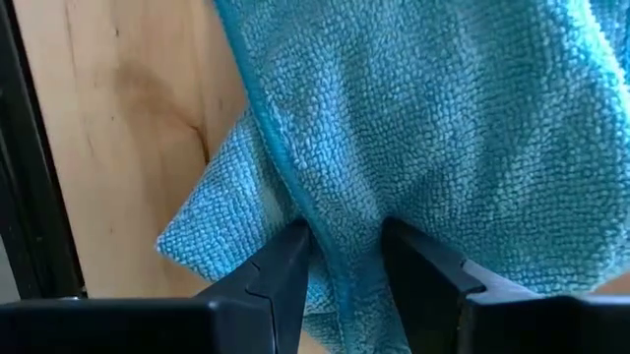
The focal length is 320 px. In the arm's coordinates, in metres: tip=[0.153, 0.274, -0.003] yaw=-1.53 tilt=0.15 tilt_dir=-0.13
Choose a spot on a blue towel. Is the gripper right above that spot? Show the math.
Blue towel: pixel (436, 116)
Where the gripper would land: (351, 231)
Error right in the picture ~ 0.021 m
Error up in the picture ~ 0.039 m
Picture right, in the arm's axes = (cos(yaw), sin(yaw)) = (cos(-1.53), sin(-1.53)) = (0.041, -0.999)
Picture up, in the arm's axes = (-sin(yaw), cos(yaw)) = (0.999, 0.041)
Move = error right * picture right + error up * picture up = 0.021 * (0.041, -0.999) + 0.039 * (0.999, 0.041) = (0.040, -0.019) m
Target = tip + move = (0.153, 0.274) + (0.040, -0.019) = (0.193, 0.255) m
Length of the move = sqrt(0.040**2 + (-0.019)**2) = 0.044 m
Lined up (within 0.02 m)? 0.044 >= 0.02, so no
